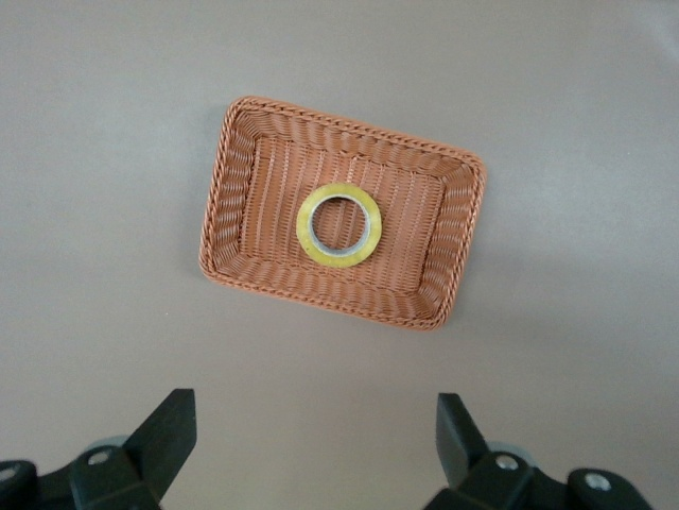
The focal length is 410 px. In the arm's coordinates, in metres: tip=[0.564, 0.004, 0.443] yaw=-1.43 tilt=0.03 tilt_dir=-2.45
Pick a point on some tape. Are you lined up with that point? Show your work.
Tape: pixel (345, 257)
Spot straight below the gripper: (331, 267)
Offset right in the image: about 0.019 m
Offset up in the image: about 0.021 m
Image right, in the arm's axes = (cos(yaw), sin(yaw)) = (cos(-1.43), sin(-1.43)) = (0.140, -0.990)
Image up, in the arm's axes = (-sin(yaw), cos(yaw)) = (0.990, 0.140)
Move = offset right * image right + offset up * image up = 0.019 * (0.140, -0.990) + 0.021 * (0.990, 0.140) = (0.023, -0.016) m
Target = tip + move = (0.564, 0.004) + (0.023, -0.016) = (0.587, -0.012) m
Distance to move = sqrt(0.023^2 + (-0.016)^2) = 0.028 m
Lined up (within 0.02 m)? 0.028 >= 0.02, so no
